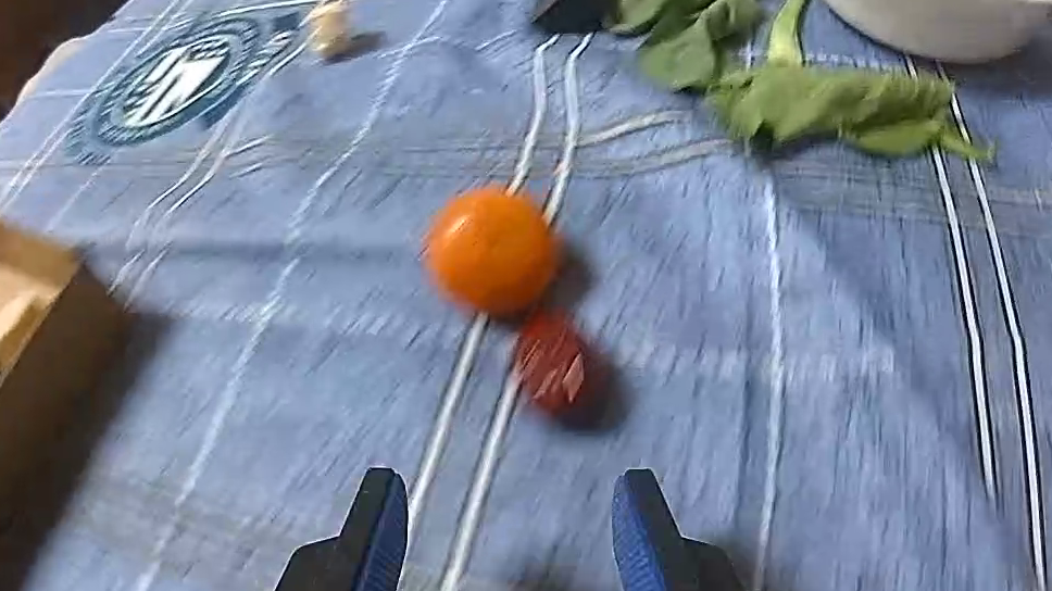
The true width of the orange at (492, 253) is 35 millimeters.
